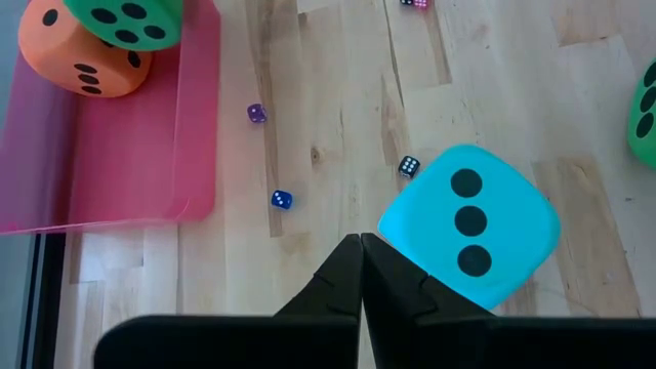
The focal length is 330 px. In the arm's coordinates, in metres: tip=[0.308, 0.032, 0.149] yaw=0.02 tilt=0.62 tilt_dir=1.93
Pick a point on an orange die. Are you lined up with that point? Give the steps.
Orange die: at (96, 70)
Spot straight below the gripper: (393, 258)
Gap right in the picture ≈ -0.268 m
Gap up in the picture ≈ 0.177 m
Picture right, in the arm's axes = (cos(yaw), sin(yaw)) = (cos(0.02), sin(0.02)) = (1.000, 0.020)
Picture up, in the arm's axes = (-sin(yaw), cos(yaw)) = (-0.020, 1.000)
Move = gap right * picture right + gap up * picture up = -0.268 * (1.000, 0.020) + 0.177 * (-0.020, 1.000) = (-0.272, 0.172) m
Target = tip + move = (0.308, 0.032) + (-0.272, 0.172) = (0.036, 0.204) m
Distance to move = sqrt((-0.272)^2 + 0.172^2) = 0.322 m
Lined up (within 0.02 m)? 0.322 >= 0.02, so no
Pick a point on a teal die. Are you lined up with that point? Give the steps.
Teal die: at (469, 223)
Spot straight below the gripper: (393, 258)
Gap right in the picture ≈ 0.047 m
Gap up in the picture ≈ 0.016 m
Picture right, in the arm's axes = (cos(yaw), sin(yaw)) = (cos(0.02), sin(0.02)) = (1.000, 0.020)
Picture up, in the arm's axes = (-sin(yaw), cos(yaw)) = (-0.020, 1.000)
Move = gap right * picture right + gap up * picture up = 0.047 * (1.000, 0.020) + 0.016 * (-0.020, 1.000) = (0.047, 0.017) m
Target = tip + move = (0.308, 0.032) + (0.047, 0.017) = (0.355, 0.049) m
Distance to move = sqrt(0.047^2 + 0.017^2) = 0.050 m
Lined up (within 0.02 m)? 0.050 >= 0.02, so no
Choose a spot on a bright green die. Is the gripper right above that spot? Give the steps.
Bright green die: at (137, 25)
Spot straight below the gripper: (393, 258)
Gap right in the picture ≈ -0.201 m
Gap up in the picture ≈ 0.196 m
Picture right, in the arm's axes = (cos(yaw), sin(yaw)) = (cos(0.02), sin(0.02)) = (1.000, 0.020)
Picture up, in the arm's axes = (-sin(yaw), cos(yaw)) = (-0.020, 1.000)
Move = gap right * picture right + gap up * picture up = -0.201 * (1.000, 0.020) + 0.196 * (-0.020, 1.000) = (-0.205, 0.192) m
Target = tip + move = (0.308, 0.032) + (-0.205, 0.192) = (0.103, 0.224) m
Distance to move = sqrt((-0.205)^2 + 0.192^2) = 0.281 m
Lined up (within 0.02 m)? 0.281 >= 0.02, so no
